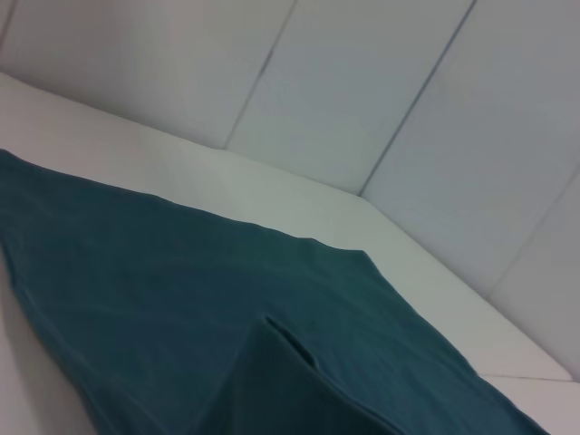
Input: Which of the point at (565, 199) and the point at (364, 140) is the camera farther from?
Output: The point at (364, 140).
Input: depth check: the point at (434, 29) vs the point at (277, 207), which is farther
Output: The point at (434, 29).
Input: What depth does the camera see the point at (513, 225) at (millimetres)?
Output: 1004 millimeters.
